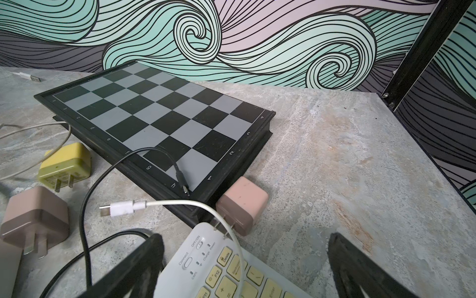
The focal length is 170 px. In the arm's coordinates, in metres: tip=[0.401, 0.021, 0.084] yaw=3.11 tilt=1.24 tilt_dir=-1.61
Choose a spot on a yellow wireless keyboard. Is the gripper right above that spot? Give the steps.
Yellow wireless keyboard: pixel (200, 273)
Spot straight below the gripper: (242, 272)
Error right in the picture ≈ -0.037 m
Error up in the picture ≈ 0.000 m
Picture right, in the arm's axes = (cos(yaw), sin(yaw)) = (cos(3.11), sin(3.11)) = (-1.000, 0.032)
Picture up, in the arm's axes = (-sin(yaw), cos(yaw)) = (-0.032, -1.000)
Move = error right × picture right + error up × picture up = -0.037 × (-1.000, 0.032) + 0.000 × (-0.032, -1.000) = (0.037, -0.001) m
Goal = tip + move = (0.401, 0.021) + (0.037, -0.001) = (0.438, 0.020) m
Distance to move = √(0.037² + (-0.001)²) = 0.037 m
Lined up (within 0.02 m)? 0.037 ≥ 0.02, so no
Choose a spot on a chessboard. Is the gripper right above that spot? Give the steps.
Chessboard: pixel (131, 108)
Spot straight below the gripper: (242, 272)
Error right in the picture ≈ -0.171 m
Error up in the picture ≈ 0.189 m
Picture right, in the arm's axes = (cos(yaw), sin(yaw)) = (cos(3.11), sin(3.11)) = (-1.000, 0.032)
Picture up, in the arm's axes = (-sin(yaw), cos(yaw)) = (-0.032, -1.000)
Move = error right × picture right + error up × picture up = -0.171 × (-1.000, 0.032) + 0.189 × (-0.032, -1.000) = (0.165, -0.194) m
Goal = tip + move = (0.401, 0.021) + (0.165, -0.194) = (0.566, -0.173) m
Distance to move = √(0.165² + (-0.194)²) = 0.255 m
Lined up (within 0.02 m)? 0.255 ≥ 0.02, so no
